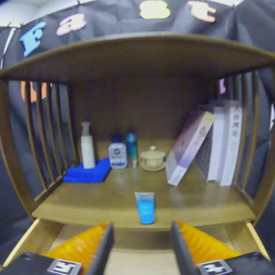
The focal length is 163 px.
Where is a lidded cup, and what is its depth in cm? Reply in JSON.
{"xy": [152, 158], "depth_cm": 51.1}
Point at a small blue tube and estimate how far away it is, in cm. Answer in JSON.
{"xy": [145, 208], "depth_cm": 31.2}
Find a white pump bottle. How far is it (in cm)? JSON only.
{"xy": [87, 146], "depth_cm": 54.1}
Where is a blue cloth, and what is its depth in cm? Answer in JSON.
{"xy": [87, 173], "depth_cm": 48.6}
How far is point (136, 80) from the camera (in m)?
0.491
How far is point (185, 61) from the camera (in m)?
0.306
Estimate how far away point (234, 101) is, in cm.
33.3
